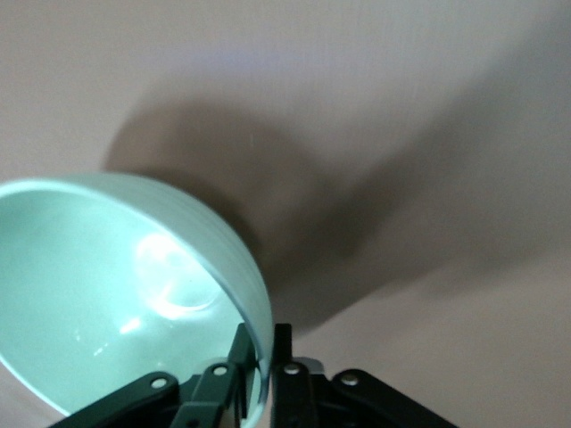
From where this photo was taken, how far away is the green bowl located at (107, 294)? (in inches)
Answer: 6.7 in
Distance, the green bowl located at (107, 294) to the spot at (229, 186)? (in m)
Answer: 0.082 m
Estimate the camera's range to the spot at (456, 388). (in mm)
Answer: 178 mm
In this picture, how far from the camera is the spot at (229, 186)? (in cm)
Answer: 15.8 cm
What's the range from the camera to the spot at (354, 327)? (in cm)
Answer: 17.6 cm
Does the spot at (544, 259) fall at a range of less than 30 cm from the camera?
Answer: yes
